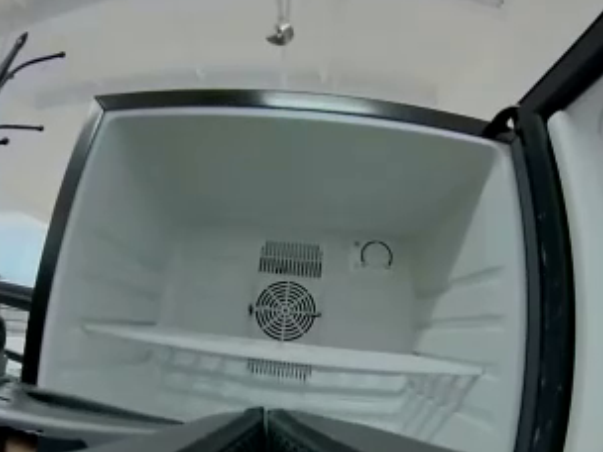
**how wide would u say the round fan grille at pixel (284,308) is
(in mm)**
87 millimetres

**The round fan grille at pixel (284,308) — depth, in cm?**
42.3 centimetres

